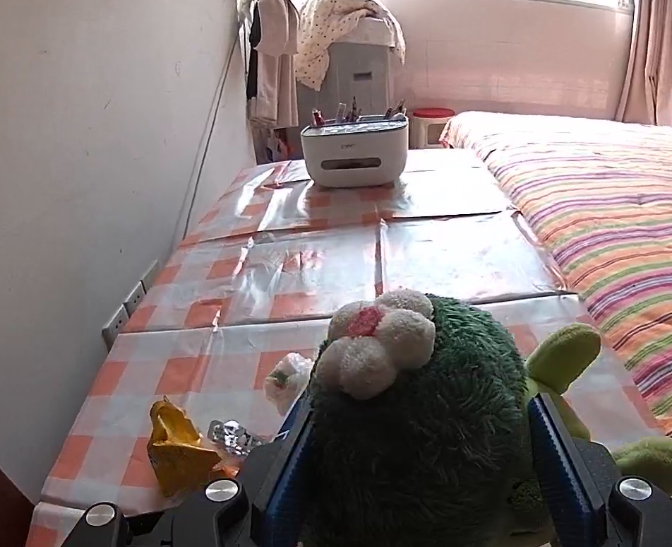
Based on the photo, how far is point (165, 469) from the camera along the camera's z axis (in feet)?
0.960

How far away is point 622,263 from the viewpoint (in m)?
0.487

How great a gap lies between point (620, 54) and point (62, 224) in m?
3.060

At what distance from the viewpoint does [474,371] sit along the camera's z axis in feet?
0.317

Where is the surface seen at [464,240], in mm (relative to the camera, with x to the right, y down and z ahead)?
(180, -48, 595)

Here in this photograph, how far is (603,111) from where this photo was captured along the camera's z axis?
2.366 meters

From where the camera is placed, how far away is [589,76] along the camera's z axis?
2.274 metres

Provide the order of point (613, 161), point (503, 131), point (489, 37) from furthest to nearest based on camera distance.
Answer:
point (489, 37)
point (503, 131)
point (613, 161)

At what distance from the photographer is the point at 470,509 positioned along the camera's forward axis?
87mm

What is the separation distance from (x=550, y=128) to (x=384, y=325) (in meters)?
1.303

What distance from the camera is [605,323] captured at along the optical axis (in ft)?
1.425

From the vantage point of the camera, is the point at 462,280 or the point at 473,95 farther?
the point at 473,95

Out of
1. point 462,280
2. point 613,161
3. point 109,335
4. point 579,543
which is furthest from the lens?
point 613,161

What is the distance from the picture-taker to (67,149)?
633 millimetres

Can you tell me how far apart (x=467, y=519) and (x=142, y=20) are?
1089 millimetres

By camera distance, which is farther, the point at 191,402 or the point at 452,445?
the point at 191,402

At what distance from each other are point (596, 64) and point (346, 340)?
302.0 cm

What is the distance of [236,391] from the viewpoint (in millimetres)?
397

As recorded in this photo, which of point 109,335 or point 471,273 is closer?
point 471,273

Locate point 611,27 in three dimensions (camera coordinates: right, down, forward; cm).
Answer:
(167.7, -166.8, 207.8)

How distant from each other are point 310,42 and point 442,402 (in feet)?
6.764

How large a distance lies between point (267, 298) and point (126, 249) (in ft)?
1.545

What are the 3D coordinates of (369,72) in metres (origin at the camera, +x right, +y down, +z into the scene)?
(0.126, -0.980, 1.967)
